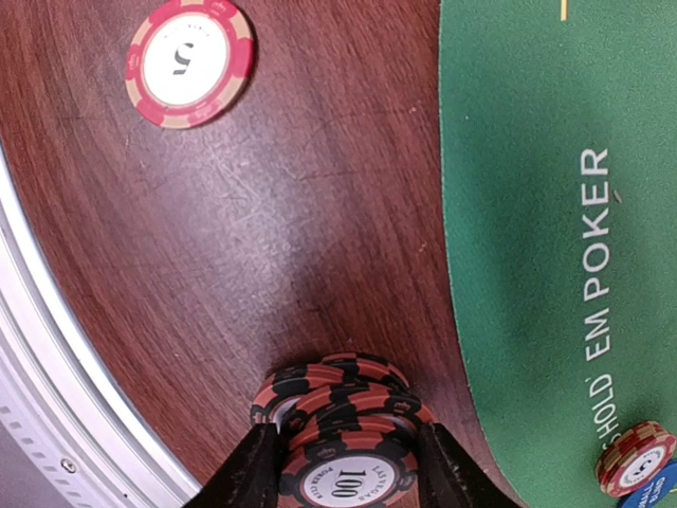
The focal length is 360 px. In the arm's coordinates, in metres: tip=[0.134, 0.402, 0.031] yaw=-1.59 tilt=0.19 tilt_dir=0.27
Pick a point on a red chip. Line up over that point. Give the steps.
Red chip: pixel (191, 52)
Going straight down, the gripper lands at: (349, 443)
Gap right in the picture ≈ -0.042 m
Gap up in the picture ≈ 0.109 m
Picture right, in the arm's axes = (cos(yaw), sin(yaw)) = (cos(-1.59), sin(-1.59)) = (-0.019, -1.000)
Picture up, in the arm's axes = (-sin(yaw), cos(yaw)) = (1.000, -0.019)
Move = gap right * picture right + gap up * picture up = -0.042 * (-0.019, -1.000) + 0.109 * (1.000, -0.019) = (0.110, 0.040) m
Goal = tip + move = (0.134, 0.402) + (0.110, 0.040) = (0.244, 0.442) m
Distance to move = sqrt(0.110^2 + 0.040^2) = 0.117 m
Lined up before moving (within 0.02 m)? 0.117 >= 0.02, so no
